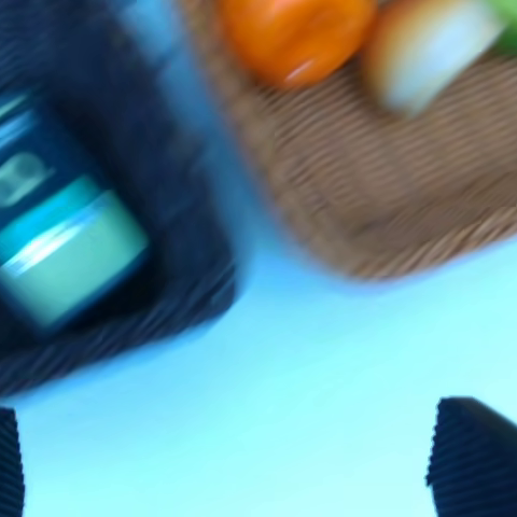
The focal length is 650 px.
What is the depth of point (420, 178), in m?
0.352
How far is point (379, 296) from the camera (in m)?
0.341
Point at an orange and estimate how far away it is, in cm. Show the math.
Pixel: (293, 42)
Edges: (229, 44), (361, 44)
Span in the image = 361 - 229 = 132 px
Real span ≈ 6.6 cm
Depth = focal length · real span / span in the image = 650 · 6.6 / 132 = 32.5 cm
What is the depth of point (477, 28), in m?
0.305
